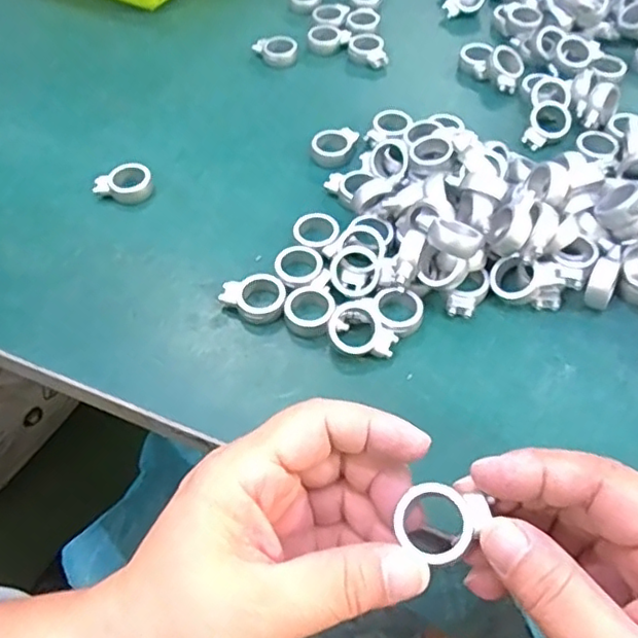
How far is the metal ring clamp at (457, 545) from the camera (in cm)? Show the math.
Endpoints: (393, 517), (492, 517)
Actual span ~ 3.3 cm
Span in the image = 492 - 393 = 99 px
Focal length ~ 620 px
Depth = focal length * actual span / span in the image = 620 * 3.3 / 99 = 20.7 cm
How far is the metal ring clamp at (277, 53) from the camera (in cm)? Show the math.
Endpoints: (251, 48), (298, 48)
Actual span ~ 3.4 cm
Span in the image = 298 - 251 = 47 px
Depth = focal length * actual span / span in the image = 620 * 3.4 / 47 = 44.9 cm
